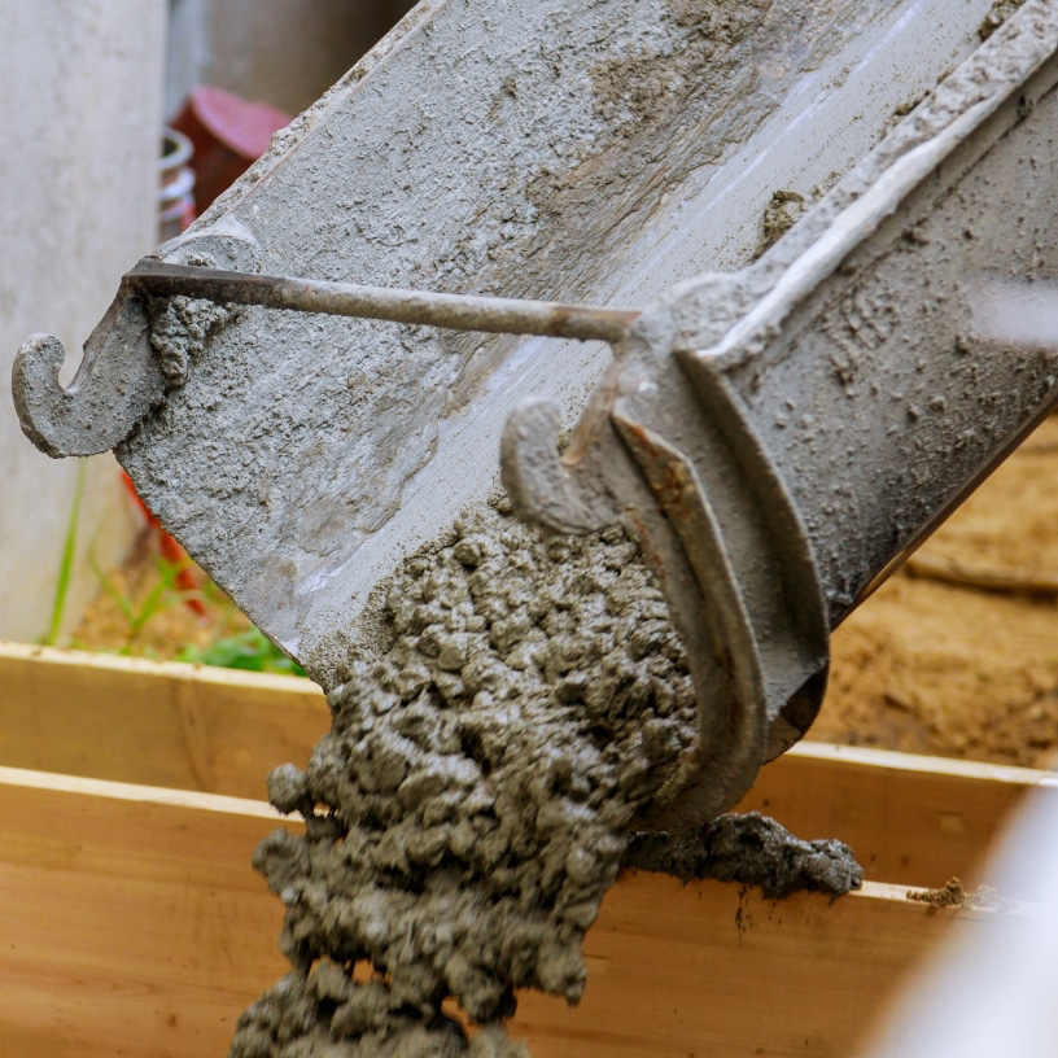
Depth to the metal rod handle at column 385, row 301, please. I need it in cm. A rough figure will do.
The camera is 160 centimetres from the metal rod handle at column 385, row 301.

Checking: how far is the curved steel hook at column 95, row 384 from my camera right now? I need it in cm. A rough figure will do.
The depth is 176 centimetres.

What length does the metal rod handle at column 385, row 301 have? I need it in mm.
Roughly 346 millimetres.

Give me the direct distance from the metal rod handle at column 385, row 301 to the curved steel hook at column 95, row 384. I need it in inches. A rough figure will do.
The distance is about 11 inches.

